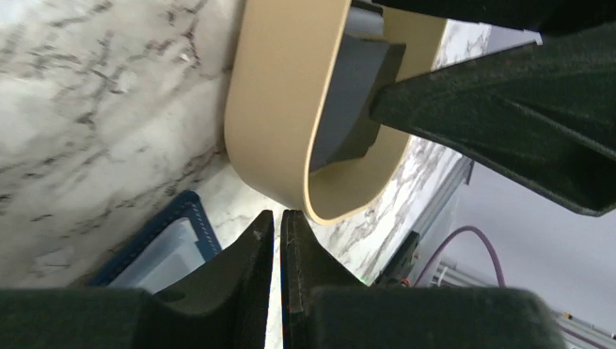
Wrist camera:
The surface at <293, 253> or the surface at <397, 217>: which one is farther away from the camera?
the surface at <397, 217>
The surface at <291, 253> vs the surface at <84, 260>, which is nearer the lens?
the surface at <291, 253>
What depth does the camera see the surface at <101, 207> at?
0.123 meters
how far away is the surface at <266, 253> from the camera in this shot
0.116 meters
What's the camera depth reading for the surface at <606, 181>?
0.128 meters
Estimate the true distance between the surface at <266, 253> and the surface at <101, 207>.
0.054 meters
